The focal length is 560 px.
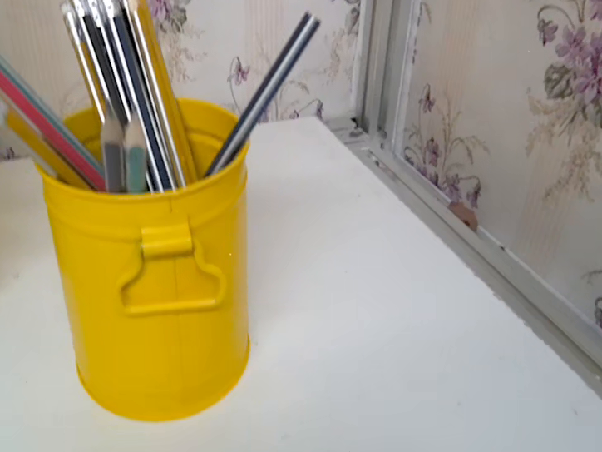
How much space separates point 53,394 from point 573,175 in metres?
0.354

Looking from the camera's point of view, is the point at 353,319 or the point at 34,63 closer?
the point at 353,319

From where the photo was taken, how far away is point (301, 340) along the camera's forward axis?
0.304 meters

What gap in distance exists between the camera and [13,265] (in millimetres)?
334

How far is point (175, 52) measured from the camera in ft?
1.683

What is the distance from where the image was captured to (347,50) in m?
0.581

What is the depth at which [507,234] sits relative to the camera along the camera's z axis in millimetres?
475

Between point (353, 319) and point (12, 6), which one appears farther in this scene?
point (12, 6)

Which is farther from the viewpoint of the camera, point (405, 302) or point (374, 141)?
point (374, 141)

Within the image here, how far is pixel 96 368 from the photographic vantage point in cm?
24.4

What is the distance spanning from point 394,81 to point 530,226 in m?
0.191

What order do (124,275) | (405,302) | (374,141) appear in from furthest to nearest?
1. (374,141)
2. (405,302)
3. (124,275)

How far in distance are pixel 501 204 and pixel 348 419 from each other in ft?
0.876

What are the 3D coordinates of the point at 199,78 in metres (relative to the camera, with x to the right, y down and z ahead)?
(-0.102, -0.135, 0.534)

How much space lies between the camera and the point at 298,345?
0.301m

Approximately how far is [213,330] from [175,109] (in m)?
0.100

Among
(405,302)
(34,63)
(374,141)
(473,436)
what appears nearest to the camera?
(473,436)

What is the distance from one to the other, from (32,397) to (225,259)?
0.396ft

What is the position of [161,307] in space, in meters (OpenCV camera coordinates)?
(-0.057, 0.030, 0.219)

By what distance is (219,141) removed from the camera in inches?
10.64

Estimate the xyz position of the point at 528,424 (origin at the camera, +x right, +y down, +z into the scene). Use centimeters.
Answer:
(9.7, 8.1, 27.5)

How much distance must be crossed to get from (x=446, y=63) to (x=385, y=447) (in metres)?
0.350

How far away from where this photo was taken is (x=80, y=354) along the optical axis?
9.95 inches
